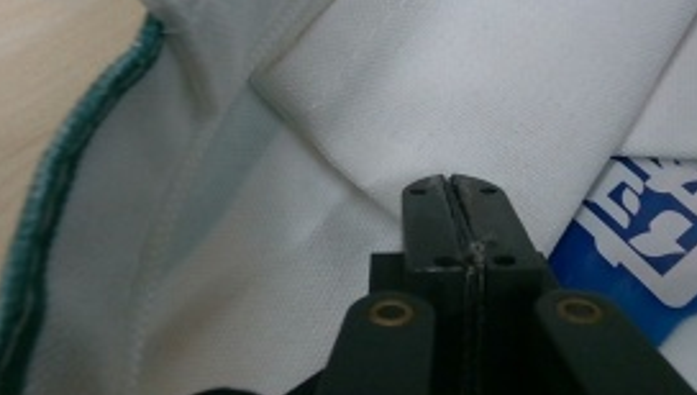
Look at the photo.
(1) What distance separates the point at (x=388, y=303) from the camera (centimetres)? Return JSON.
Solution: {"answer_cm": 7.3}
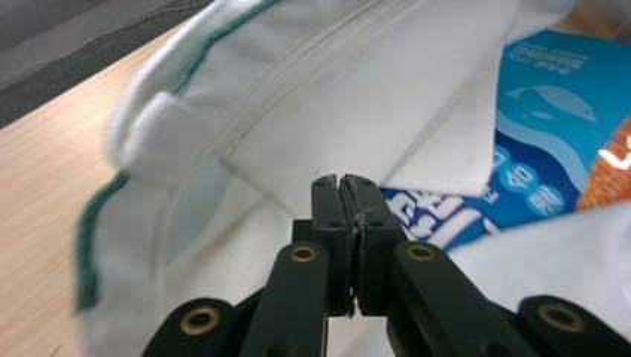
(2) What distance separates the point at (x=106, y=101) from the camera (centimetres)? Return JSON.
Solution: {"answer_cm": 31.0}
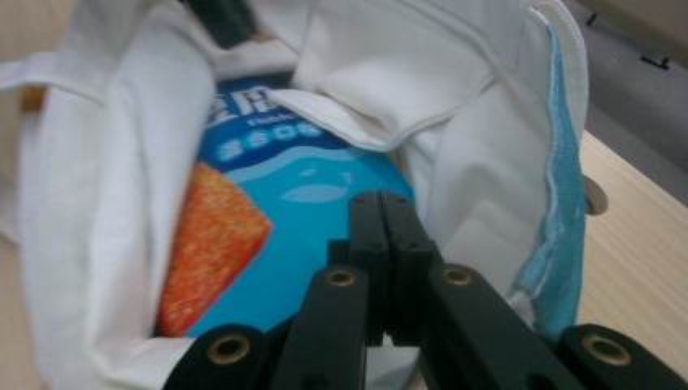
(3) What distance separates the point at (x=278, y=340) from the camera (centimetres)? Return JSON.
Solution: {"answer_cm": 6.3}
